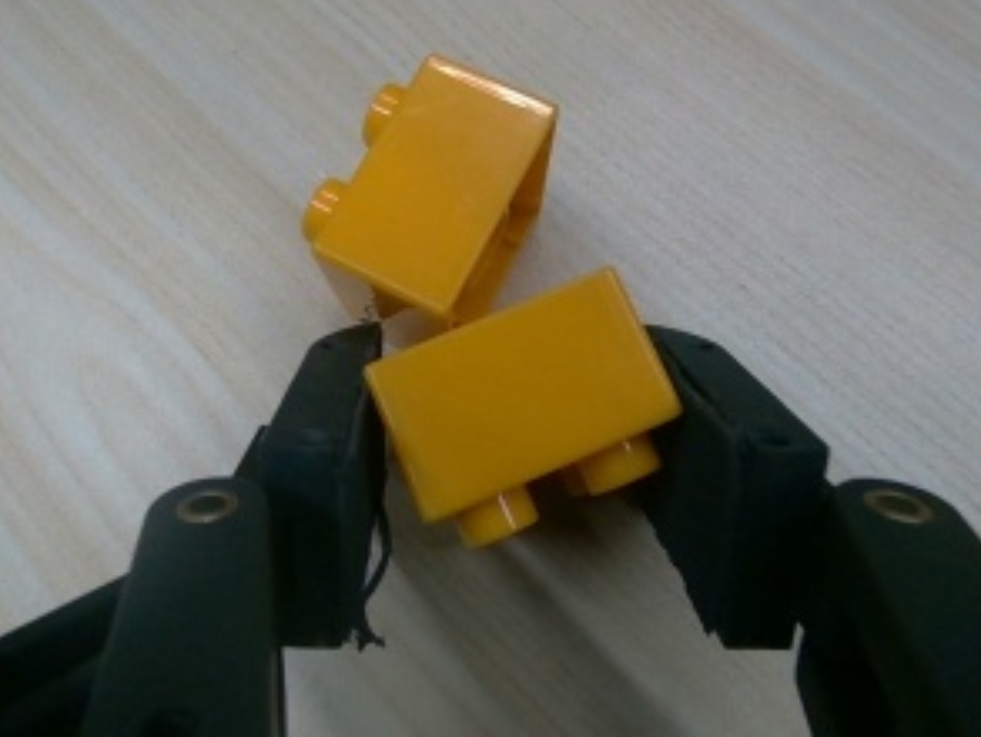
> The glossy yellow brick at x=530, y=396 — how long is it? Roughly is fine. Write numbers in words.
one inch
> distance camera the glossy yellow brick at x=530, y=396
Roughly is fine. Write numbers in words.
three inches
